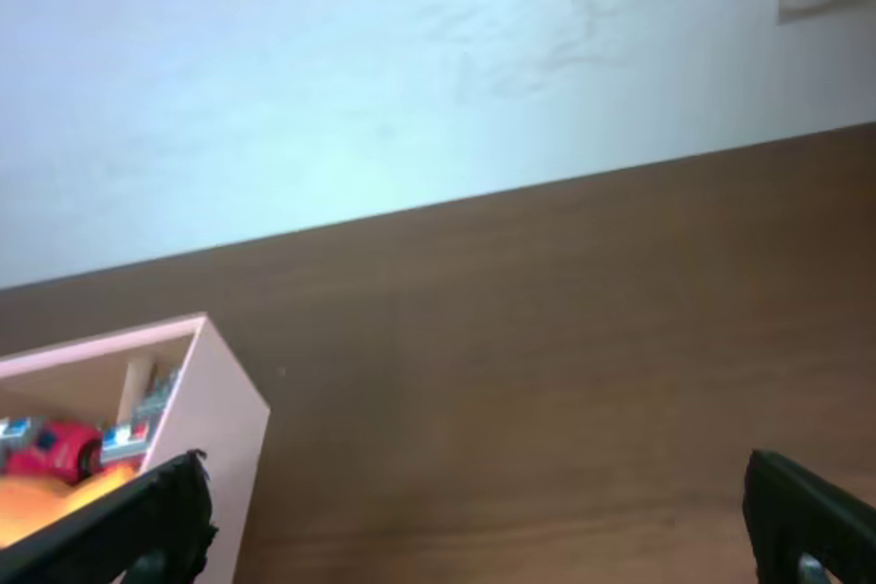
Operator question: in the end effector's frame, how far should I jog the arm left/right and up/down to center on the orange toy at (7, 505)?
24.3 cm to the left, 14.8 cm down
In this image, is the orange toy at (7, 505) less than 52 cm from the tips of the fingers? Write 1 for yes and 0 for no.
1
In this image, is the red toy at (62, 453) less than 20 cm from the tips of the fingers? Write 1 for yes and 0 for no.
0
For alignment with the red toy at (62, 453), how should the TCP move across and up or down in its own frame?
26.2 cm to the left, 16.6 cm down
